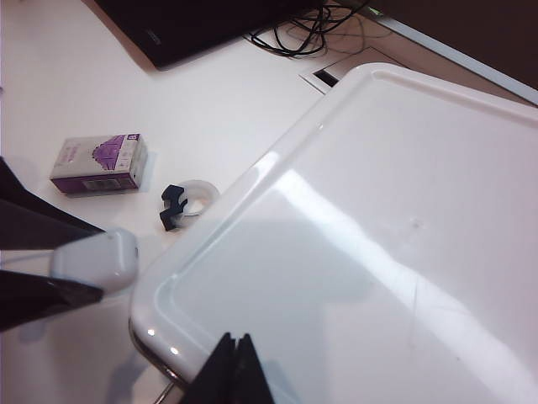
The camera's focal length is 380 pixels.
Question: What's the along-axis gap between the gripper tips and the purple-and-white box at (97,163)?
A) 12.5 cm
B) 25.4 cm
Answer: B

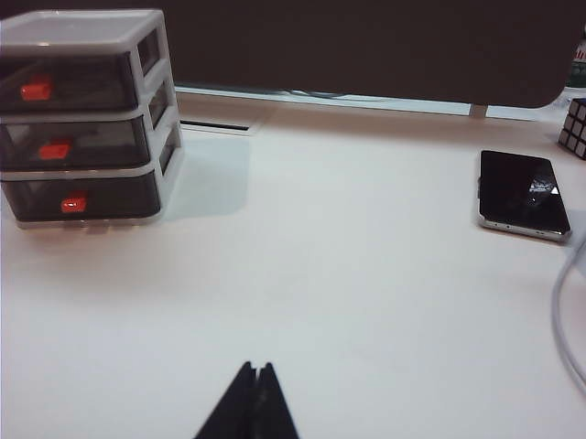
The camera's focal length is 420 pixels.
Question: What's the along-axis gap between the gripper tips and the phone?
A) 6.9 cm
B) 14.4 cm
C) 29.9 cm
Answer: C

